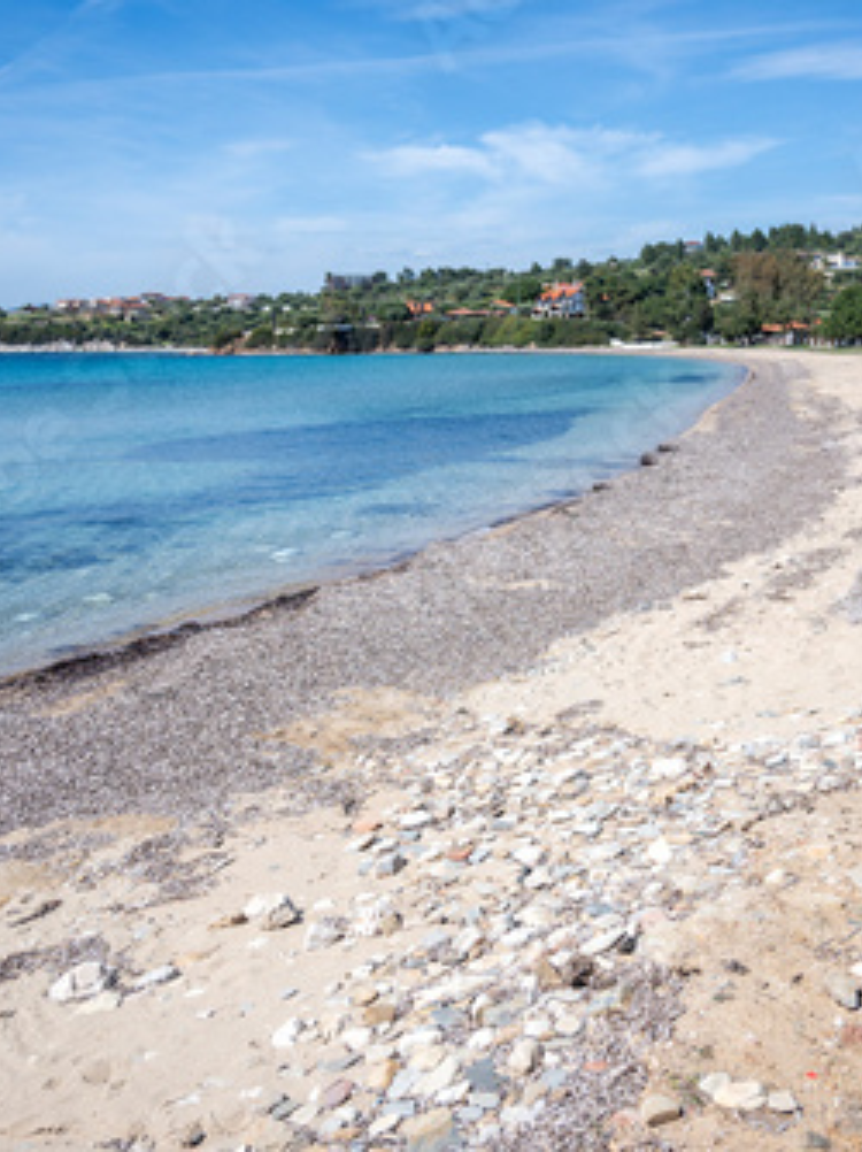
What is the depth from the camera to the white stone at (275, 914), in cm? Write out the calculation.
Opposite edges: (244, 917), (298, 906)
True size parallel to the image plane ≈ 35.8 cm
Size in the image = √((298 - 244)² + (917 - 906)²) = 55 px
Focal length ≈ 1010 px
Distance = focal length × true size / size in the image = 1010 × 35.8 / 55 = 657.4 cm
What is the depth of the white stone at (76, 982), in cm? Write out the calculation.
Opposite edges: (49, 999), (112, 968)
True size parallel to the image plane ≈ 43.1 cm
Size in the image = √((112 - 49)² + (999 - 968)²) = 70 px
Distance = focal length × true size / size in the image = 1010 × 43.1 / 70 = 621.9 cm
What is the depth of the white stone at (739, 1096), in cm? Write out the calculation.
Opposite edges: (712, 1096), (766, 1096)
True size parallel to the image plane ≈ 22.0 cm
Size in the image = 766 - 712 = 54 px
Distance = focal length × true size / size in the image = 1010 × 22.0 / 54 = 411.5 cm
